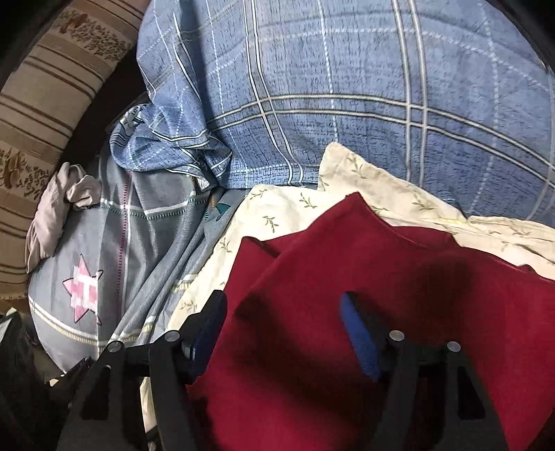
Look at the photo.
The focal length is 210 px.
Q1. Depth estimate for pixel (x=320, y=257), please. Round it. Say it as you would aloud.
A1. fourteen centimetres

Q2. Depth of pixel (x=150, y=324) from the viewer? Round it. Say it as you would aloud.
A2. nineteen centimetres

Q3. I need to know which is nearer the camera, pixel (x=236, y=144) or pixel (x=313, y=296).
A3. pixel (x=313, y=296)

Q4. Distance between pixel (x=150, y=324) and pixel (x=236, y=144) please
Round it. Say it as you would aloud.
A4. twenty-five centimetres

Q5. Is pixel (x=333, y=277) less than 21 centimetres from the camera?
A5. yes

